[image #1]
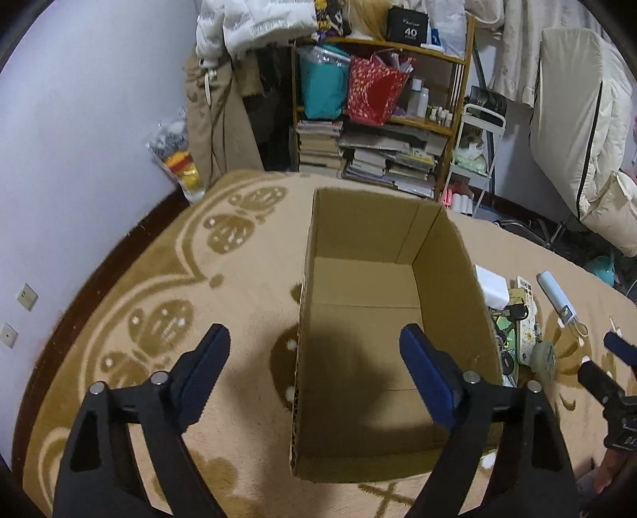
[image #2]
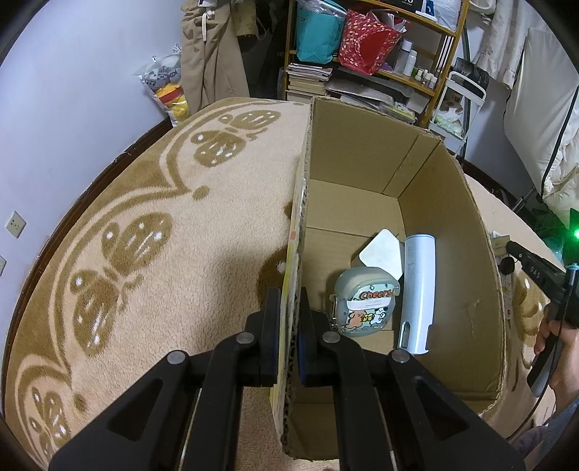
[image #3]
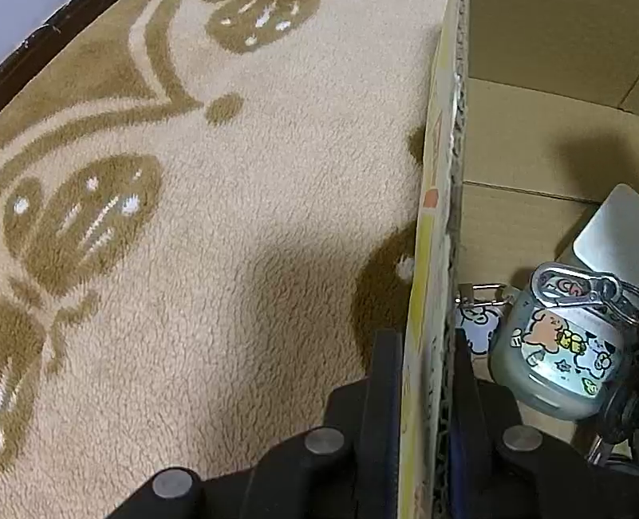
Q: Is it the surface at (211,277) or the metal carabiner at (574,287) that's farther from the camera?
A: The surface at (211,277).
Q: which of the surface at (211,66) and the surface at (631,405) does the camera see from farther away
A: The surface at (211,66).
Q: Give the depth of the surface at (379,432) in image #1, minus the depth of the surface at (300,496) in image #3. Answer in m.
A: 0.119 metres.
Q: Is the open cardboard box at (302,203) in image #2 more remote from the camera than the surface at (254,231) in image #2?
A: No.
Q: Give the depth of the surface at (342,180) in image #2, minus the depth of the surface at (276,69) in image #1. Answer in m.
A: -0.615 metres.
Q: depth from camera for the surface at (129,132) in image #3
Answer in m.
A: 0.272 metres.
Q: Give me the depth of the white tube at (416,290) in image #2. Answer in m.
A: 0.167 metres.
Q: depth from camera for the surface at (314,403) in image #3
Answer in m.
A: 0.190 metres.
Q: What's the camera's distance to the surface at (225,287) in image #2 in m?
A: 0.195 metres.
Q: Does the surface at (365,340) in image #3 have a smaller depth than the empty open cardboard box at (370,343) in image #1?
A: Yes.
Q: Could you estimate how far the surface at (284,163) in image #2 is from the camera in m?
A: 0.290 metres.
